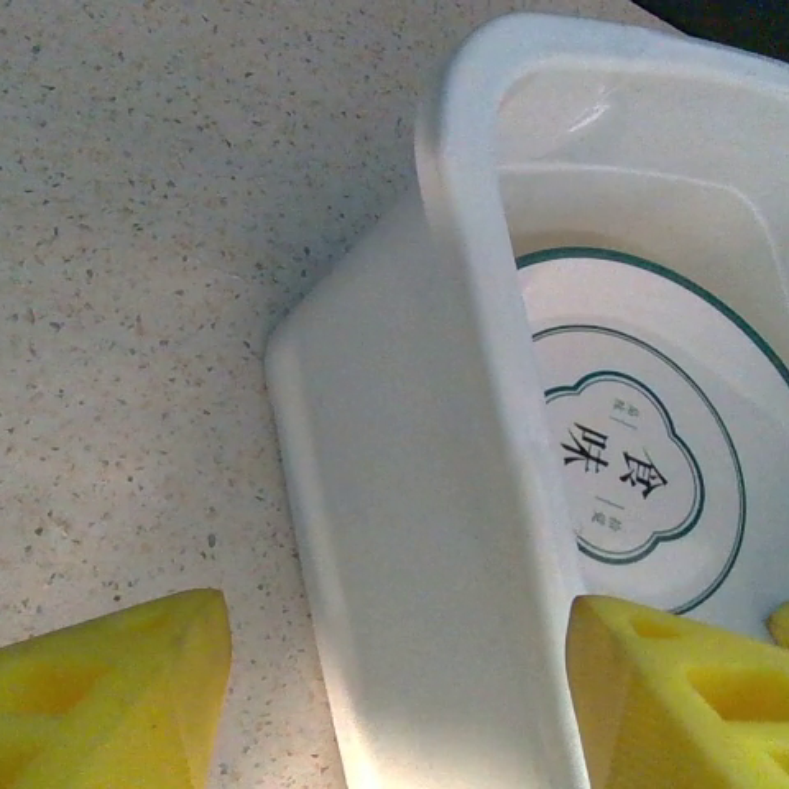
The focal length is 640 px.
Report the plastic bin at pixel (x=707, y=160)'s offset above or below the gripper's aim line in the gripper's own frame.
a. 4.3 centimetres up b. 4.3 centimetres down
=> a.
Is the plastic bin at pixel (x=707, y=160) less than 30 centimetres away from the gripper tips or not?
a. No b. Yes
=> b.
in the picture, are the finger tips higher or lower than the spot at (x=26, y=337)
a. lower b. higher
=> a.
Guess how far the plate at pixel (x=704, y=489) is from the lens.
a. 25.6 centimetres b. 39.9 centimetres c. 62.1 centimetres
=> a.
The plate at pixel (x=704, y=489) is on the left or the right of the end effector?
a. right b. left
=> a.
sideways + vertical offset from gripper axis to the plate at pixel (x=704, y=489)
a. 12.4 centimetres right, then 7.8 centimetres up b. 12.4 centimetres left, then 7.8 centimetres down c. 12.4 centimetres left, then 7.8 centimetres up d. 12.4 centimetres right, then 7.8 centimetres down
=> d.
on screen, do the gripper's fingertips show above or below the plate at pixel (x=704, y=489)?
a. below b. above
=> a.
